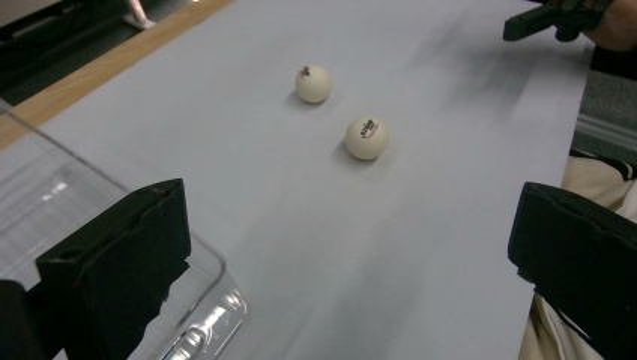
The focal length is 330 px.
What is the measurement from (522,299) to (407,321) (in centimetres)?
8.6

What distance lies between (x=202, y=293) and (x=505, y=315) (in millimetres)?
220

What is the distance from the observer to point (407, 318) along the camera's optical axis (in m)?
0.230

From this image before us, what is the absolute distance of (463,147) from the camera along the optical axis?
1.052 feet

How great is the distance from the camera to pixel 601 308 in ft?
0.220

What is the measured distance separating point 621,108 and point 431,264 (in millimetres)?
1520

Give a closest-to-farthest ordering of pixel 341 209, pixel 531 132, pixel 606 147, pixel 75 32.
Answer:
pixel 341 209 < pixel 531 132 < pixel 606 147 < pixel 75 32

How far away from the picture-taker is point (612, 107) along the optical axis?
4.144 feet

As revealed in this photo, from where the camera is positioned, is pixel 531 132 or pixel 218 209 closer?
pixel 218 209

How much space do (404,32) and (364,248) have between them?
12.99 inches

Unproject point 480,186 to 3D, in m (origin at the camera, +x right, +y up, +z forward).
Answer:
(0.146, -0.006, 0.293)

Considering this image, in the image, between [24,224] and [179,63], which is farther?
[179,63]

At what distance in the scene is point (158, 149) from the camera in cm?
33.4

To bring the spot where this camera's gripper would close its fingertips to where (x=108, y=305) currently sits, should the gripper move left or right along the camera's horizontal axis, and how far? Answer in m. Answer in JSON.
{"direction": "left", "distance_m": 0.049}

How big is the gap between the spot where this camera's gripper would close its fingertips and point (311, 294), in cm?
15.0

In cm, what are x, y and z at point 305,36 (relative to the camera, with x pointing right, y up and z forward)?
(-1.8, 19.9, 45.1)

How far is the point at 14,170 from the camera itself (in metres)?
0.321

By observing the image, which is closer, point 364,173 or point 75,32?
point 364,173

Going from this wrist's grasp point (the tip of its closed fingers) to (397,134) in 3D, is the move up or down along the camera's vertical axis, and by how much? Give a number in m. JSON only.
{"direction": "up", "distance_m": 0.055}

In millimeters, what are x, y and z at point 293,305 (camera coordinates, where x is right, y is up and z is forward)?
(-18, -91, 237)

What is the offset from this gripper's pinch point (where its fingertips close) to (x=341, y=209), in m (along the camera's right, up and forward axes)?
(0.011, -0.018, 0.171)

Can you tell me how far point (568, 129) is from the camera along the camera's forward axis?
32.9 cm

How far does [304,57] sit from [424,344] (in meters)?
0.348

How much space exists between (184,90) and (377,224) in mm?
280

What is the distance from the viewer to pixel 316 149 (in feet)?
1.072

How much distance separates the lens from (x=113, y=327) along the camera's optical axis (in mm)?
62

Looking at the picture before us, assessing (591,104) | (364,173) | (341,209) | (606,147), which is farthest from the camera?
(591,104)
